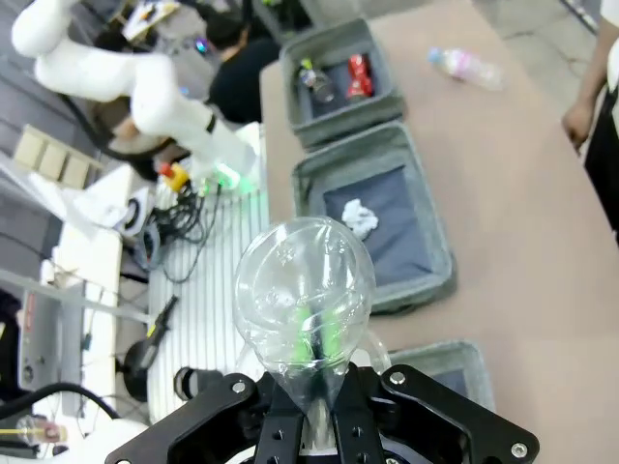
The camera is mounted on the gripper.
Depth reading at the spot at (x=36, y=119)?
2.427 m.
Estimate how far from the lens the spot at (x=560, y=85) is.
1.454 m.
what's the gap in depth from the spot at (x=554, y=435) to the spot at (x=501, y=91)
0.271 m.
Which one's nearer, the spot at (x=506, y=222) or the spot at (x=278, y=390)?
The spot at (x=278, y=390).
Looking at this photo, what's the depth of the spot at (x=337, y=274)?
0.111 m.
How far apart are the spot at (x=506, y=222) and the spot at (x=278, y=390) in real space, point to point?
0.530 m.
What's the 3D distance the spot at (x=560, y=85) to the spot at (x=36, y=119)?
4.028 m.
